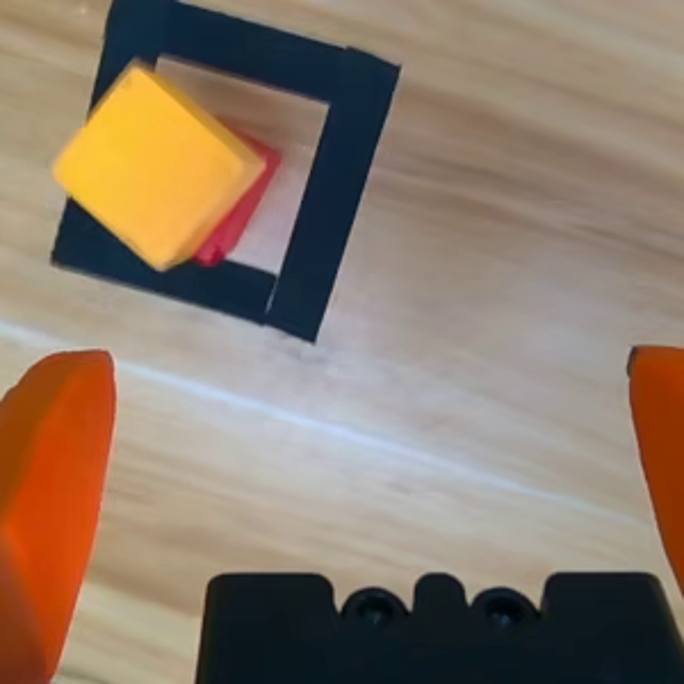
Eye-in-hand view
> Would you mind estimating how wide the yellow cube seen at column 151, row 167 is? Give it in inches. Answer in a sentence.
A grasp on the yellow cube seen at column 151, row 167 requires a jaw opening of about 1.7 in.
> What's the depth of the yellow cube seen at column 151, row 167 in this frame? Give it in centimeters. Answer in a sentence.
Measured from the camera, the yellow cube seen at column 151, row 167 is 23.9 cm away.
